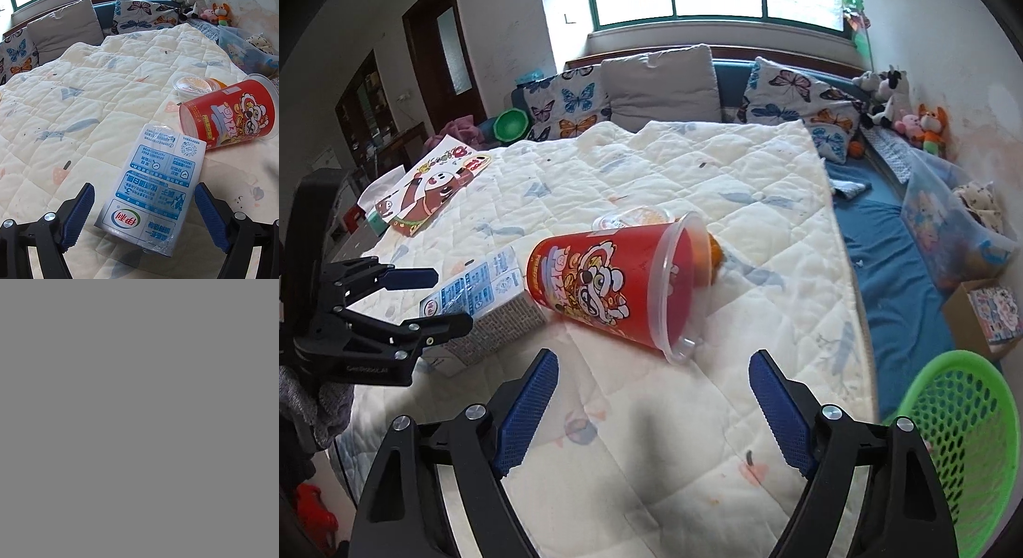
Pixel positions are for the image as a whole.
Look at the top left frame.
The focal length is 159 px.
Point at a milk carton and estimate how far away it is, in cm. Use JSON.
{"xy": [152, 189], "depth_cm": 11.9}
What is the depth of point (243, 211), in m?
0.14
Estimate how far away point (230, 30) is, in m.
0.78
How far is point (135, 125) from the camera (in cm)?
20.7
